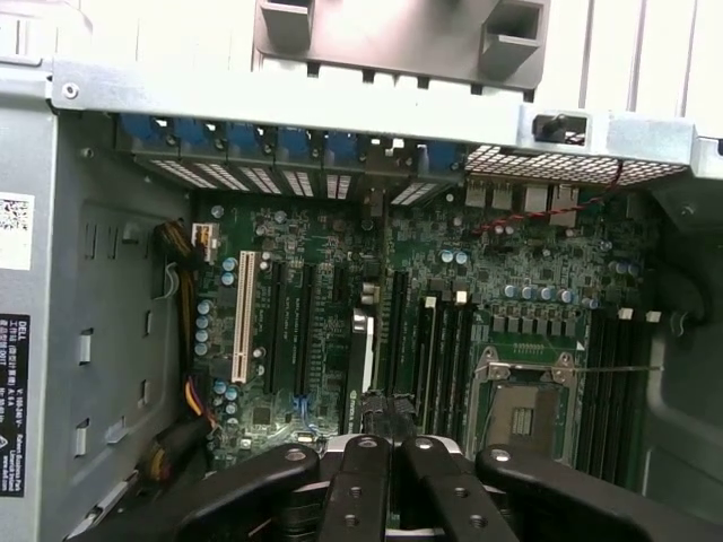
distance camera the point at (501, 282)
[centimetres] Estimated at 31 centimetres.
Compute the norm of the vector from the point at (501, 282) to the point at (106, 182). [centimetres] They're about 24 centimetres apart.
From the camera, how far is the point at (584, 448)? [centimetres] Somewhere near 32 centimetres.
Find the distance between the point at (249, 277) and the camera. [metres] Depth: 0.29 metres.
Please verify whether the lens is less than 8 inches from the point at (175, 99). yes
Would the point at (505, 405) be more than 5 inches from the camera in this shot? yes
